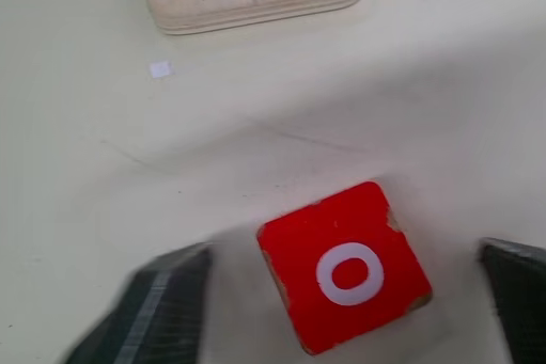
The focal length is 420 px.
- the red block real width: 3.1 centimeters
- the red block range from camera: 9.6 centimeters
